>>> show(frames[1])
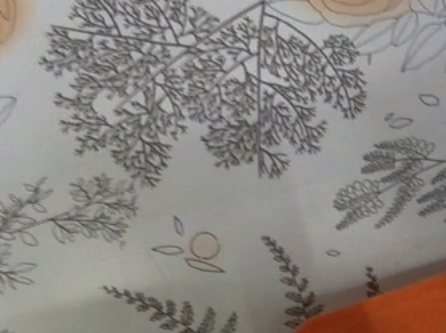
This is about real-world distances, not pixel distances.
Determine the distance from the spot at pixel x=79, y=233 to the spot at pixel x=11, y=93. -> Roughly 4.2 centimeters
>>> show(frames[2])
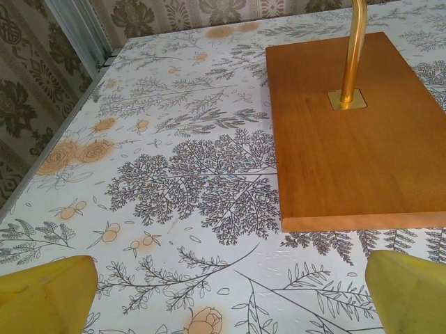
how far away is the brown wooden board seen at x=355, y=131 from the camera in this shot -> Roughly 19.3 centimeters
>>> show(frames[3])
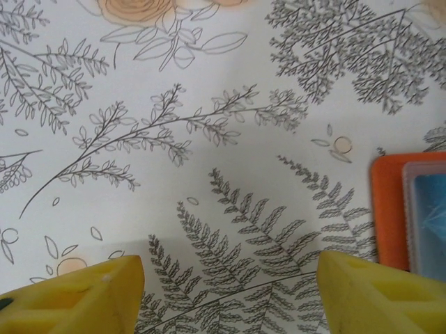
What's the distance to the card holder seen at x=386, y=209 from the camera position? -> Roughly 11.1 centimeters
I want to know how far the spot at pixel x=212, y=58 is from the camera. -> Roughly 11.9 centimeters
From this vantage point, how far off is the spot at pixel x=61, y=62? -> Roughly 11.9 centimeters
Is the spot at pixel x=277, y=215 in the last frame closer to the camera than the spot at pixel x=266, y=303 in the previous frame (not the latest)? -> Yes
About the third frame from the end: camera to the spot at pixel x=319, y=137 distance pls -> Roughly 13.9 centimeters
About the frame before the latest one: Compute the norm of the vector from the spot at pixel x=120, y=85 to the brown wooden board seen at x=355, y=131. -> Roughly 27.3 centimeters
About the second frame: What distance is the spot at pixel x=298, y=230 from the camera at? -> Roughly 16.7 centimeters
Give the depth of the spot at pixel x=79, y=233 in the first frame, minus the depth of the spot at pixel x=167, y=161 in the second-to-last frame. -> -9.5 centimeters
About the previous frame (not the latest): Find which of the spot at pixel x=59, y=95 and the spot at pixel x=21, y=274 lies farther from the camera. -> The spot at pixel x=59, y=95
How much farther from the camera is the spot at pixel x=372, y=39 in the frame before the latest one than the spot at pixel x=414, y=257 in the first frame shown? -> 13.2 centimeters
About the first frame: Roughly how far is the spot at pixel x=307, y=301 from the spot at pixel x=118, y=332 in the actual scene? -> Roughly 5.0 centimeters
